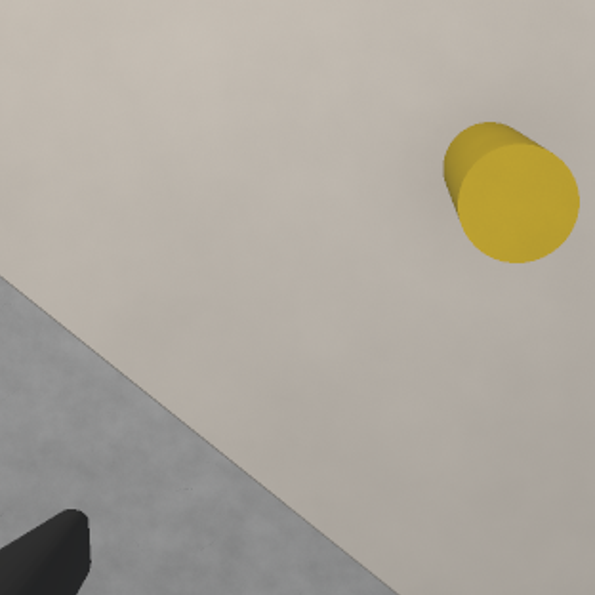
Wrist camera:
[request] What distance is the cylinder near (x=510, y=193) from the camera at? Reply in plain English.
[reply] The camera is 25.4 centimetres from the cylinder near (x=510, y=193).
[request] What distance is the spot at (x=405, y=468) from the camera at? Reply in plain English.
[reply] The camera is 38.1 centimetres from the spot at (x=405, y=468).
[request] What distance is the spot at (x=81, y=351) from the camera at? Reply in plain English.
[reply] The camera is 120.4 centimetres from the spot at (x=81, y=351).
